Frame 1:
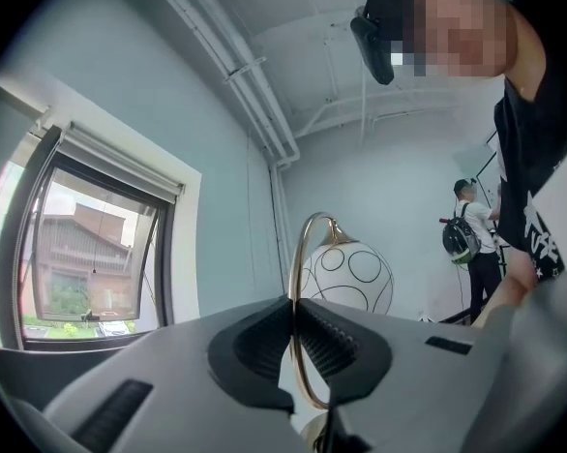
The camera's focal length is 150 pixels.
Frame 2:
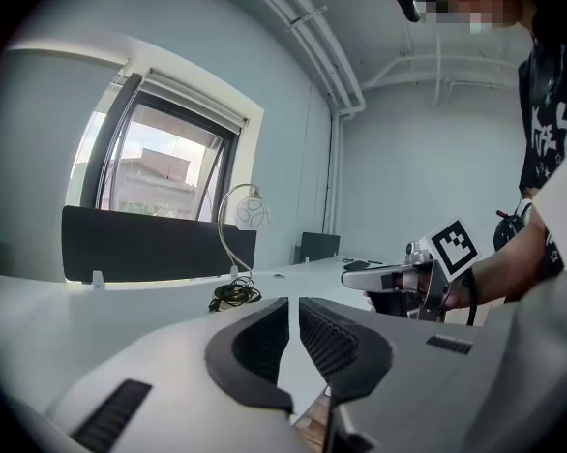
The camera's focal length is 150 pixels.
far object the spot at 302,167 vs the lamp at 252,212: spot at 302,167
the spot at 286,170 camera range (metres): 1.1
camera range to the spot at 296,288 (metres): 0.7
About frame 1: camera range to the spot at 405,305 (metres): 1.3
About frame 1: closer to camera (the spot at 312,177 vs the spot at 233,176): spot at 233,176
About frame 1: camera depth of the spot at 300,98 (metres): 1.7
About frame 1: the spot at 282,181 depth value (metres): 2.0
